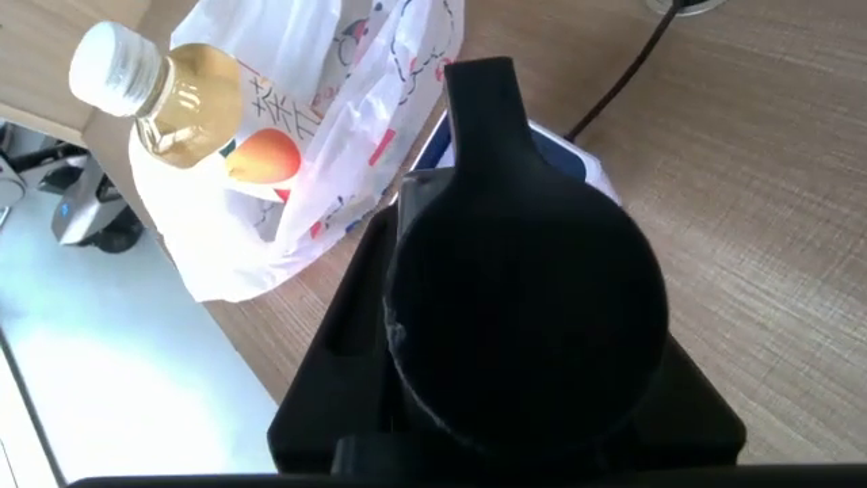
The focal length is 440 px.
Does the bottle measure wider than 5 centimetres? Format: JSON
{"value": true}
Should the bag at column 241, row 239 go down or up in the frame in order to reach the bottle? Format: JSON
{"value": "up"}
